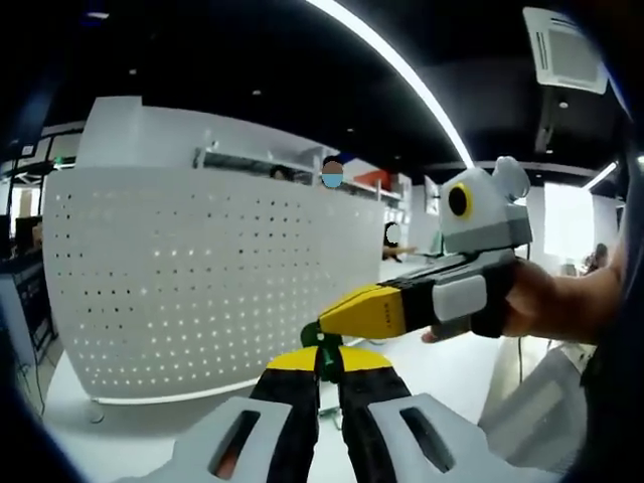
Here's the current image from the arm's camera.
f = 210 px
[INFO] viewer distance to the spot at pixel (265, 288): 338 millimeters
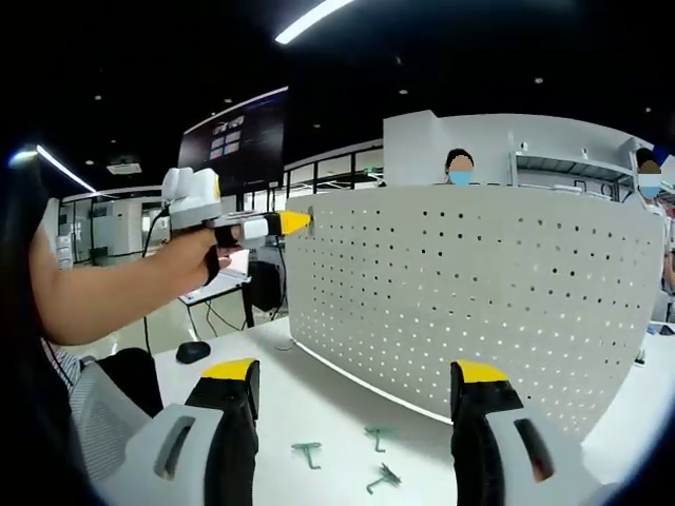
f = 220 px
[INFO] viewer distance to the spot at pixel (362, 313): 381 millimeters
